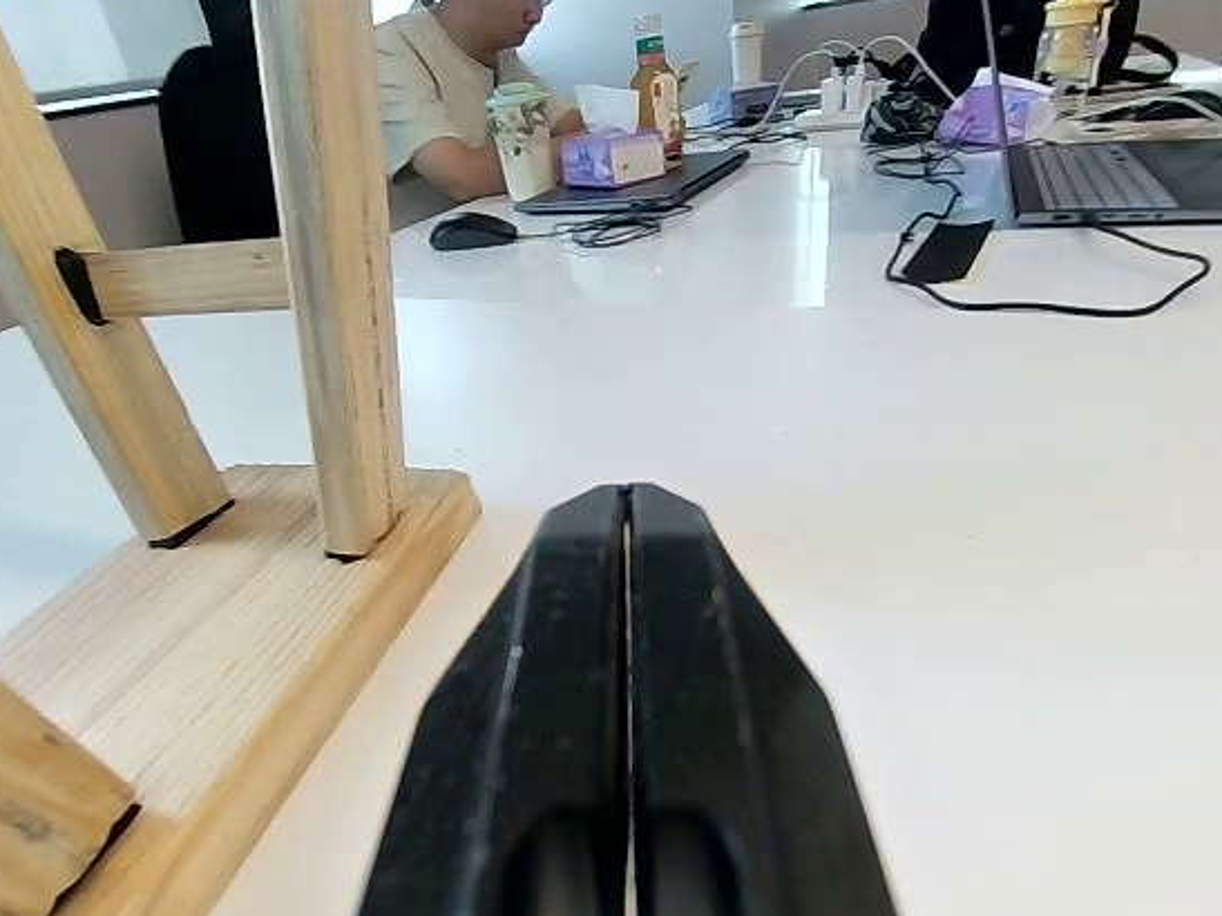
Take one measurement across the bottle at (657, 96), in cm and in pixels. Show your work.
Actual span ≈ 19.8 cm
Edge pixels: (641, 16), (670, 161)
Apparent span = √((670 − 641)² + (161 − 16)²) = 148 px
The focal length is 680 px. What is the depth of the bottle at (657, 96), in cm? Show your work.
Distance = focal length × actual span / apparent span = 680 × 19.8 / 148 = 91.0 cm
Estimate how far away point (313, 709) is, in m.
0.214
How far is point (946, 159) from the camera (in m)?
0.873
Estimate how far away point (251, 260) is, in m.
0.236
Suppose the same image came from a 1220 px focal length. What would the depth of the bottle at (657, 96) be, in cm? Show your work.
Distance = focal length × actual span / apparent span = 1220 × 19.8 / 148 = 163.2 cm
